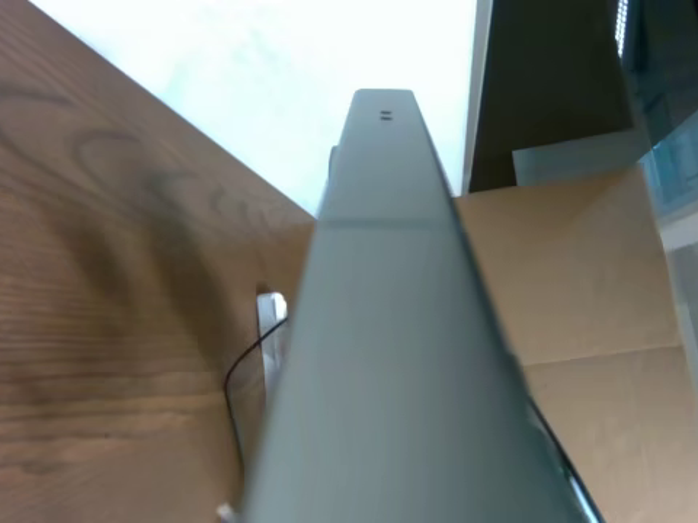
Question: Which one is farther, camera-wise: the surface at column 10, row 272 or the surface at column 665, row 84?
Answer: The surface at column 665, row 84.

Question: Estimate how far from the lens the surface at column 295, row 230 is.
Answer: Approx. 103.9 centimetres.

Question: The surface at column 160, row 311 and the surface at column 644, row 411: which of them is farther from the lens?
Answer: The surface at column 644, row 411.

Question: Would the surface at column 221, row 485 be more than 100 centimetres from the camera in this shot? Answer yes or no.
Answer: No.

